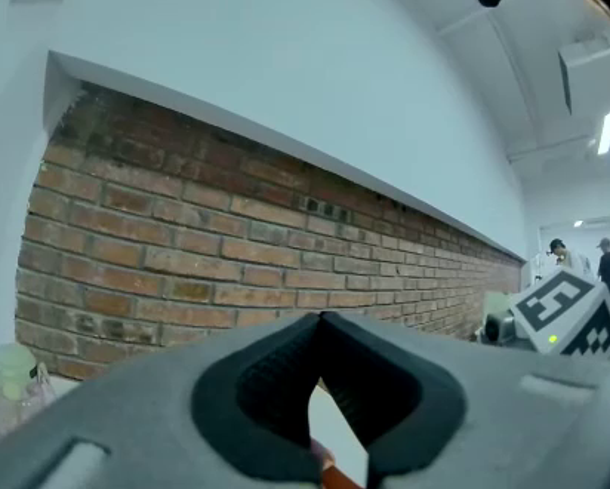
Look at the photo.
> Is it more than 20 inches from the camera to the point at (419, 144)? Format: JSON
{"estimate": true}
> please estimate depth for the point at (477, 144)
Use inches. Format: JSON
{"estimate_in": 57.3}
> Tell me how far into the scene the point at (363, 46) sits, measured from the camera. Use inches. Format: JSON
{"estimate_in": 26.0}
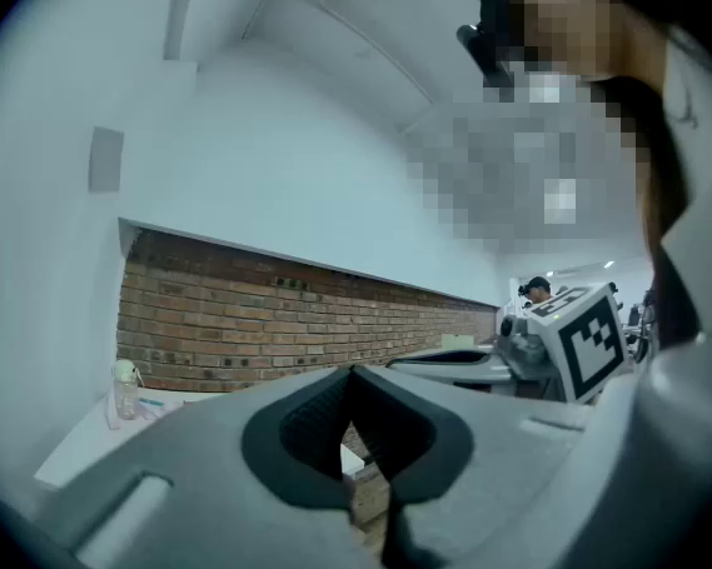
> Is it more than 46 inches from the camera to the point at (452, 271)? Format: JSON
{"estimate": true}
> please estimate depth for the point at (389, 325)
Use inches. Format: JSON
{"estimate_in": 57.7}
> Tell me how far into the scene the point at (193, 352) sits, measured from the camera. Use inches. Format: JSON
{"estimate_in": 25.6}
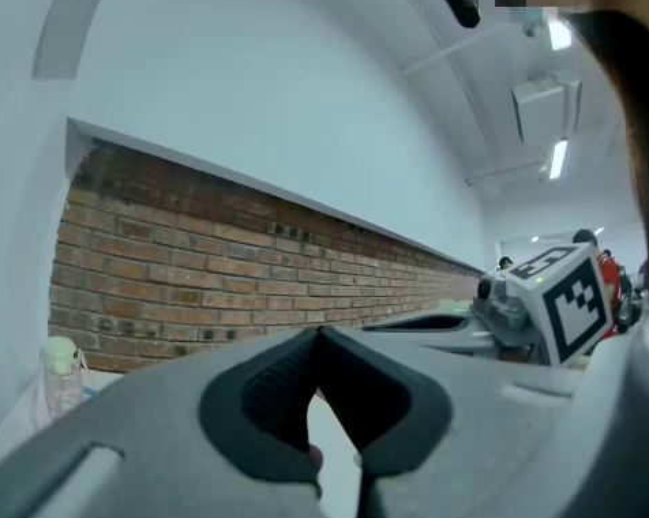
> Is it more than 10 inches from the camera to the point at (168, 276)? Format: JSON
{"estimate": true}
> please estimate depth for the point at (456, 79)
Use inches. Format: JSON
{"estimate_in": 61.9}
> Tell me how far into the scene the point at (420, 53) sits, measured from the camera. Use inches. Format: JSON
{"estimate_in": 53.3}
